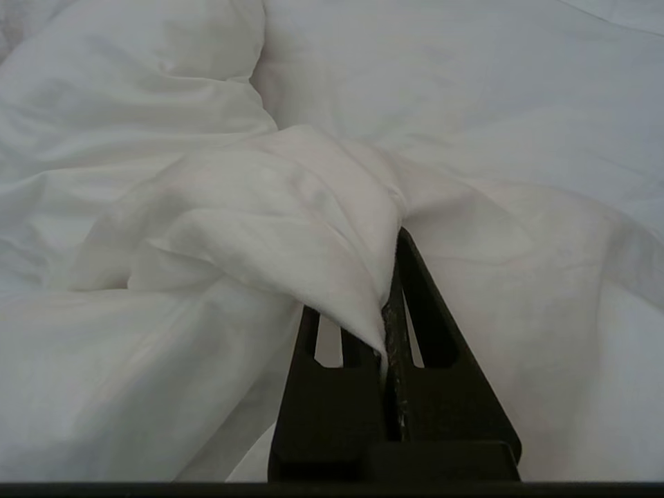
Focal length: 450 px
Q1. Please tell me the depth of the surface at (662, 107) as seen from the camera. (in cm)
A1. The depth is 33.9 centimeters.

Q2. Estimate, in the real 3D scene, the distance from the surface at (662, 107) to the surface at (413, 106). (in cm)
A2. 19.3 centimeters

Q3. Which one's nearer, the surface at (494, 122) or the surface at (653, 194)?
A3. The surface at (653, 194) is nearer.

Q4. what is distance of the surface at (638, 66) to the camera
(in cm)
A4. 35.2 centimeters from the camera.

